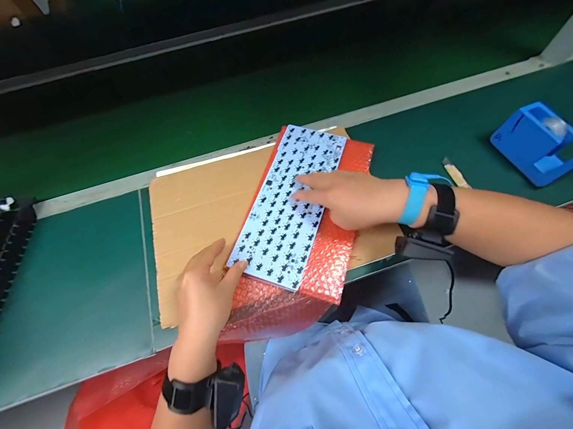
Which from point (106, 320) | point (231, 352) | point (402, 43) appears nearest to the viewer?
point (106, 320)

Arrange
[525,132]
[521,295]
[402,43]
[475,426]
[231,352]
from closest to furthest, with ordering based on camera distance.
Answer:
[475,426] → [521,295] → [525,132] → [231,352] → [402,43]

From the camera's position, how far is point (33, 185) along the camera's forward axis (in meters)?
0.625

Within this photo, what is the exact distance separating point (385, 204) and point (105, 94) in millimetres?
848

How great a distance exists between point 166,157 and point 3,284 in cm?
55.9

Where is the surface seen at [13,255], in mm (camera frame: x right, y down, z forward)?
(-472, 70, 437)

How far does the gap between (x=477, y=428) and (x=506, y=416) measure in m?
0.024

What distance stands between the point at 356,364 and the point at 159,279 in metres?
0.328

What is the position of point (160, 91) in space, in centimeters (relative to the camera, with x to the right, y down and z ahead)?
(-41.0, -40.2, 82.3)

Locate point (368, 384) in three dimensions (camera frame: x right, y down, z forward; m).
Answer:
(0.075, 0.156, 0.231)

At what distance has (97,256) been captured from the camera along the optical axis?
51.5 centimetres

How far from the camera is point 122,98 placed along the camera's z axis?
77.1cm

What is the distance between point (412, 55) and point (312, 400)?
102.4 cm

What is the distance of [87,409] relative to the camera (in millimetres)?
793

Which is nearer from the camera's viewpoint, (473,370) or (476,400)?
(476,400)

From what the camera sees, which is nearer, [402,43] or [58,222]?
[58,222]

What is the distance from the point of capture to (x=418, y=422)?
0.628ft

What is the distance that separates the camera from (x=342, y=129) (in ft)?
1.758

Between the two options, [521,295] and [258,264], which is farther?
[258,264]

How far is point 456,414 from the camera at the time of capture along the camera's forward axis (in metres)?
0.187

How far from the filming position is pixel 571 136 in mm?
412

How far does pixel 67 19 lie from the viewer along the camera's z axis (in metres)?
1.259

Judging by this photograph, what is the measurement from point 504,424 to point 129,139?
3.227 ft
